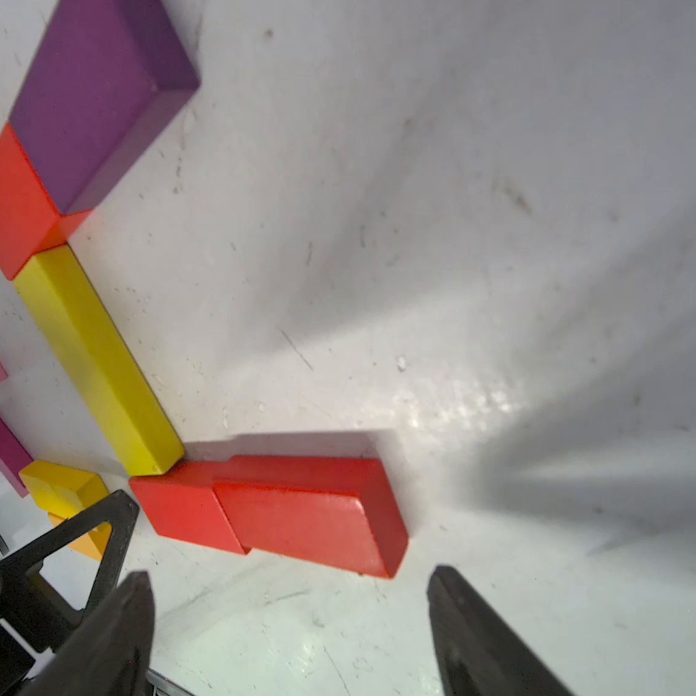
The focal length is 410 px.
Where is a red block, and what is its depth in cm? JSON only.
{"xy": [313, 509], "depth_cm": 11.9}
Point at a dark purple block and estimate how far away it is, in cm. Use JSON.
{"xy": [109, 82], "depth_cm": 9.2}
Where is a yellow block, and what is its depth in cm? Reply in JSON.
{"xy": [64, 306], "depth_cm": 15.0}
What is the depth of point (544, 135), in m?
0.067
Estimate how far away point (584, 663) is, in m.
0.108
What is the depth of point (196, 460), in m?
0.172
